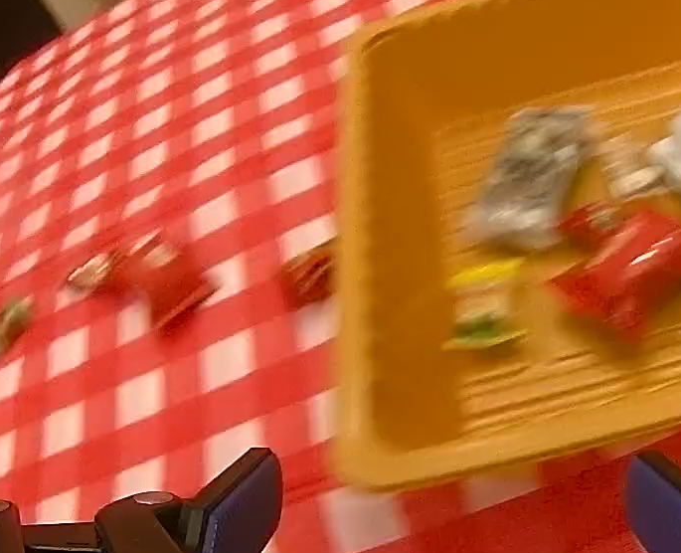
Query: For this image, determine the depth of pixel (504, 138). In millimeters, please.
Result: 393
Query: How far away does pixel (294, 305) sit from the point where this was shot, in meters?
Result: 0.375
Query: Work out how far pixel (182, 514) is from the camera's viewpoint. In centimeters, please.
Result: 9.9
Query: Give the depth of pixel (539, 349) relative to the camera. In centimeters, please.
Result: 30.2
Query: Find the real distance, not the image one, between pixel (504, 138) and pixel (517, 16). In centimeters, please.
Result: 6.8
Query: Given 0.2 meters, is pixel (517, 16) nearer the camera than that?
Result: no
